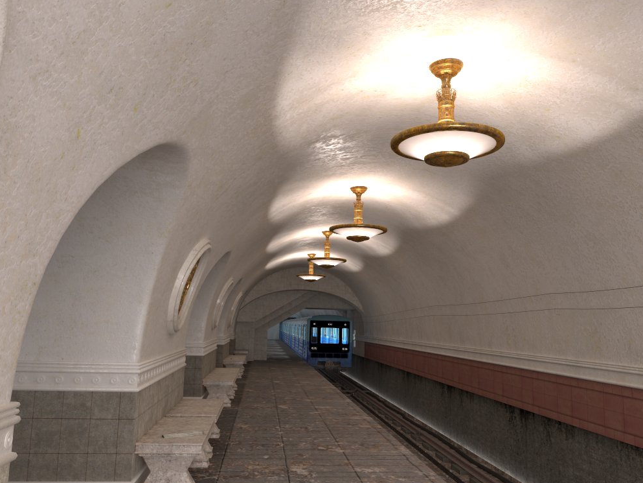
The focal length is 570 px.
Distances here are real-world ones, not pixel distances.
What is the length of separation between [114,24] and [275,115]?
2.95 m

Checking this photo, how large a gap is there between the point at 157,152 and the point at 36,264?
70.8 inches

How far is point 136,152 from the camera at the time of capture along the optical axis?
10.9 feet

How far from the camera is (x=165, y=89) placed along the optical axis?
10.3 feet

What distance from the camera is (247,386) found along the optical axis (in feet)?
48.6

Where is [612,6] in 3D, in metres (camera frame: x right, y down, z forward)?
(2.07, -1.67, 4.11)

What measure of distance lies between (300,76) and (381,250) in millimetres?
10880

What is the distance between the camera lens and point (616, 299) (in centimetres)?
709

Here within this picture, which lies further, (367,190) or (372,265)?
(372,265)

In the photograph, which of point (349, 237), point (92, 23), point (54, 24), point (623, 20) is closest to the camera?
point (54, 24)

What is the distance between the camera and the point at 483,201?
28.5ft

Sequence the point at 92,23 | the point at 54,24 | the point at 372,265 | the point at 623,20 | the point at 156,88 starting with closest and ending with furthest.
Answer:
1. the point at 54,24
2. the point at 92,23
3. the point at 156,88
4. the point at 623,20
5. the point at 372,265

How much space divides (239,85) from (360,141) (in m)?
3.53

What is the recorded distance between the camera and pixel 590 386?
780 centimetres

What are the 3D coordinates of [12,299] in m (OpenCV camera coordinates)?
(-1.33, 0.25, 2.46)

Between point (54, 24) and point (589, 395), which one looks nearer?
point (54, 24)

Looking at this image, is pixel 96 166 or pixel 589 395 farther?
pixel 589 395

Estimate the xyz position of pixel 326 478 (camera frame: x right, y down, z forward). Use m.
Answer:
(0.05, 2.53, 6.11)

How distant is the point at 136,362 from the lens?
17.4 feet

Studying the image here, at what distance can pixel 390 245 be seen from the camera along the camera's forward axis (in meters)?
14.3

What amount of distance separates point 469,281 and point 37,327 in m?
8.40

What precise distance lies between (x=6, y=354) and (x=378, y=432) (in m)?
7.24

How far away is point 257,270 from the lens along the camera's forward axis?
18022mm
